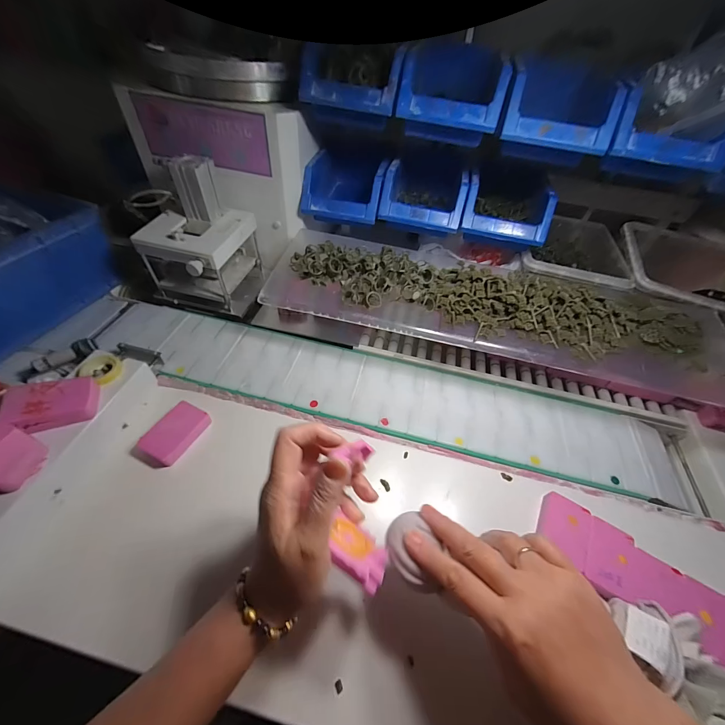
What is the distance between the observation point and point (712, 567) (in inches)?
14.28

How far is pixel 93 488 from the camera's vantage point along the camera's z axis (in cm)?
34.1

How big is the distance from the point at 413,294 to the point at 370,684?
38.6 centimetres

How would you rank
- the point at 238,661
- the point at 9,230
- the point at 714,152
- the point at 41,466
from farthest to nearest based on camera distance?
the point at 9,230
the point at 714,152
the point at 41,466
the point at 238,661

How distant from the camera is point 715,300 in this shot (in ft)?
1.453

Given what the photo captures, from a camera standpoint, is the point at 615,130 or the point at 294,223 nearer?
the point at 615,130

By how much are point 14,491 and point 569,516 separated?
546 millimetres

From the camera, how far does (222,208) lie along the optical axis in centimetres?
50.1

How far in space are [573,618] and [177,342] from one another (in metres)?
0.515

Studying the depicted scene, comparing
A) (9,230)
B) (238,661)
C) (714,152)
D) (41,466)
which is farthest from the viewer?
(9,230)

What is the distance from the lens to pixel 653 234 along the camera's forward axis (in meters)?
0.584

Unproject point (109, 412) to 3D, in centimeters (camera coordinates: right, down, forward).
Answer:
(-29.0, 5.7, 36.4)

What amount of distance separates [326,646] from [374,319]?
330mm

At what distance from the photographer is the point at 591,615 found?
0.199m

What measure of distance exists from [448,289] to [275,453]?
0.305 m

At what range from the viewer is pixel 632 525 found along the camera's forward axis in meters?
0.374

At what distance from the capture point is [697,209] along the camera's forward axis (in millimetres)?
525

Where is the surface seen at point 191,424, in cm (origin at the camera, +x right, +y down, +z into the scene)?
(-20.1, 7.3, 37.5)

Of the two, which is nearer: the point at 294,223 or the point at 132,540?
the point at 132,540

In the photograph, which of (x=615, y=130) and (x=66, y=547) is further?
(x=615, y=130)

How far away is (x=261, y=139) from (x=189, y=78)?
14.1cm

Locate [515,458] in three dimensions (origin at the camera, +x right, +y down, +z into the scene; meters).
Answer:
(0.190, 0.119, 0.396)

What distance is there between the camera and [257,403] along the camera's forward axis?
0.418 metres
